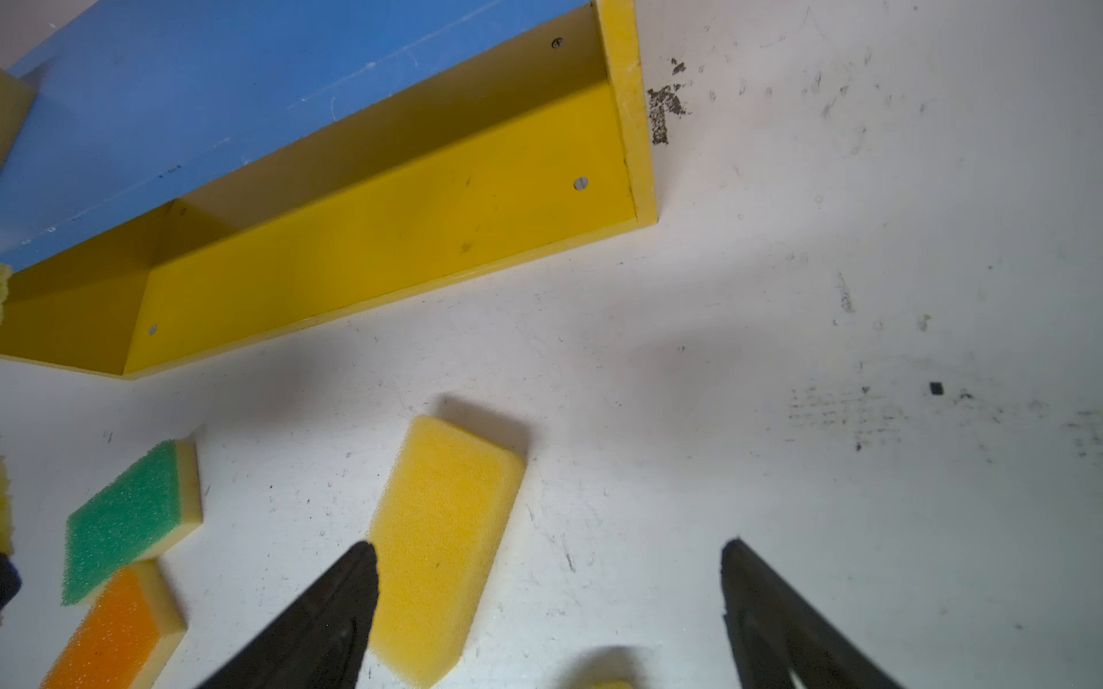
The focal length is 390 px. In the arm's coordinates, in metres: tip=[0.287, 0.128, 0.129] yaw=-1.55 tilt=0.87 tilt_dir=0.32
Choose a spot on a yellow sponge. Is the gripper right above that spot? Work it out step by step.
Yellow sponge: pixel (442, 513)
Going straight down, the gripper lands at: (623, 523)
Gap right in the image ≈ -0.093 m
Gap up in the image ≈ 0.005 m
Image right, in the arm's axes = (cos(yaw), sin(yaw)) = (cos(-1.55), sin(-1.55)) = (0.021, -1.000)
Image up, in the arm's axes = (-sin(yaw), cos(yaw)) = (1.000, 0.021)
Move = gap right * image right + gap up * image up = -0.093 * (0.021, -1.000) + 0.005 * (1.000, 0.021) = (0.003, 0.093) m
New position = tip + move = (0.287, 0.128) + (0.003, 0.093) = (0.290, 0.221) m
Length of the move = sqrt(0.003^2 + 0.093^2) = 0.093 m
Lined up (within 0.02 m)? 0.093 >= 0.02, so no
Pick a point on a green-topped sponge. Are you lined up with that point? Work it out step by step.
Green-topped sponge: pixel (143, 513)
Going straight down, the gripper lands at: (623, 523)
Gap right in the image ≈ -0.354 m
Gap up in the image ≈ 0.000 m
Image right, in the arm's axes = (cos(yaw), sin(yaw)) = (cos(-1.55), sin(-1.55)) = (0.021, -1.000)
Image up, in the arm's axes = (-sin(yaw), cos(yaw)) = (1.000, 0.021)
Move = gap right * image right + gap up * image up = -0.354 * (0.021, -1.000) + 0.000 * (1.000, 0.021) = (-0.007, 0.354) m
New position = tip + move = (0.287, 0.128) + (-0.007, 0.354) = (0.280, 0.482) m
Length of the move = sqrt((-0.007)^2 + 0.354^2) = 0.354 m
Lined up (within 0.02 m)? 0.354 >= 0.02, so no
